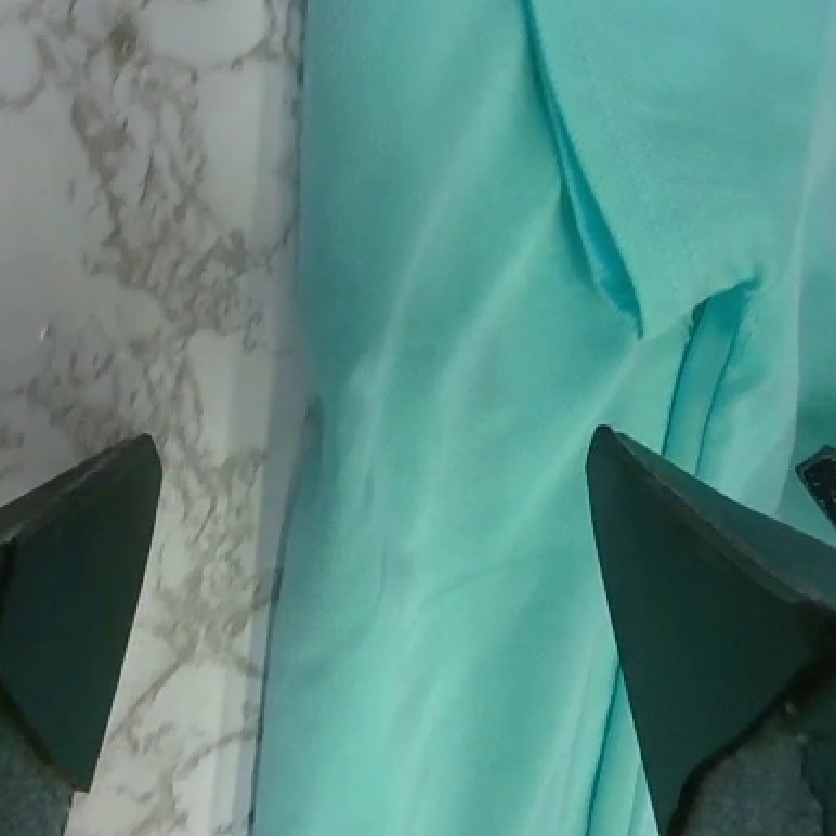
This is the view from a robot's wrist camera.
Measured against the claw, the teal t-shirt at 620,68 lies right.
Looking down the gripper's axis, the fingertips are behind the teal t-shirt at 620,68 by 0.08m.
